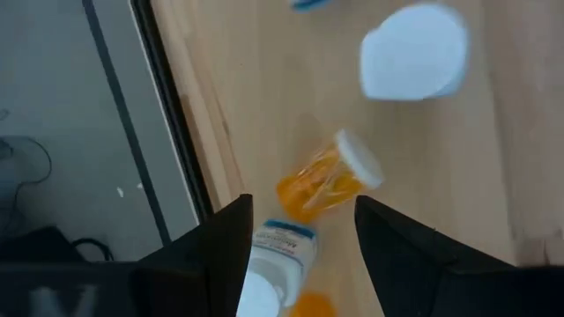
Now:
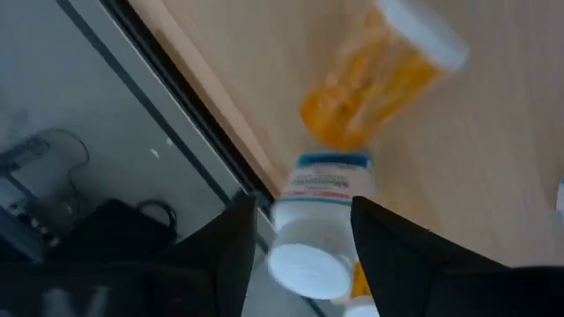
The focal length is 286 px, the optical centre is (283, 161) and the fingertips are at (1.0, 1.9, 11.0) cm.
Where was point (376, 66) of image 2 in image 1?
[329, 172]
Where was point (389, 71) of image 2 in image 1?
[335, 177]
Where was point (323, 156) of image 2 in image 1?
[285, 224]
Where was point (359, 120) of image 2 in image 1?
[311, 203]
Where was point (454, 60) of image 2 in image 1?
[374, 182]
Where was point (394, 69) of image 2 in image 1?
[339, 177]
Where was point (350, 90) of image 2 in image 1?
[311, 182]
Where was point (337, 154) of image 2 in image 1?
[295, 225]
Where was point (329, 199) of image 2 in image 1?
[280, 251]
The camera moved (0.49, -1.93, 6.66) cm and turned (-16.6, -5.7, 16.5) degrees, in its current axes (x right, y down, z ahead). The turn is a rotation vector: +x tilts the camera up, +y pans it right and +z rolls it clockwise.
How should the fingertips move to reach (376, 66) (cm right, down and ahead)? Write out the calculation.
Match in image 1: (329, 172)
Lens distortion: small
With the camera's turn undone = (329, 172) rotated by (16.6, 5.7, -16.5) degrees = (350, 69)
Parallax in x = 350 - 376 = -26 px
Pixels from centre = 350 - 283 = 67 px
Depth = (focal length × move right - pixels from centre × move ahead) / parallax = (286 × 0.49 - 67 × 6.66) / (-26) = (140.14 - 446.22) / (-26) = -306.08 / (-26) = 11.8 cm
Right of the camera = (x - centre x) × depth / focal length = (376 - 283) × 11.8 / 286 = 3.8 cm
Down from the camera = (y - centre y) × depth / focal length = (66 - 161) × 11.8 / 286 = -3.9 cm
From the fingertips = (right, down, depth) - fingertips = (3.8, -3.9, 11.8) - (1.0, 1.9, 11.0) = (2.8, -5.8, 0.8) cm
Would the fingertips close on that exact spot? no
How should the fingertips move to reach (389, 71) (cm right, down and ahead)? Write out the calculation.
Match in image 1: (335, 177)
Lens distortion: small
With the camera's turn undone = (335, 177) rotated by (16.6, 5.7, -16.5) degrees = (357, 72)
Parallax in x = 357 - 389 = -32 px
Pixels from centre = 357 - 283 = 74 px
Depth = (focal length × move right - pixels from centre × move ahead) / parallax = (286 × 0.49 - 74 × 6.66) / (-32) = (140.14 - 492.84) / (-32) = -352.7 / (-32) = 11.0 cm
Right of the camera = (x - centre x) × depth / focal length = (389 - 283) × 11.0 / 286 = 4.1 cm
Down from the camera = (y - centre y) × depth / focal length = (71 - 161) × 11.0 / 286 = -3.5 cm
From the fingertips = (right, down, depth) - fingertips = (4.1, -3.5, 11.0) - (1.0, 1.9, 11.0) = (3.1, -5.4, 0.0) cm
Would the fingertips close on that exact spot? no
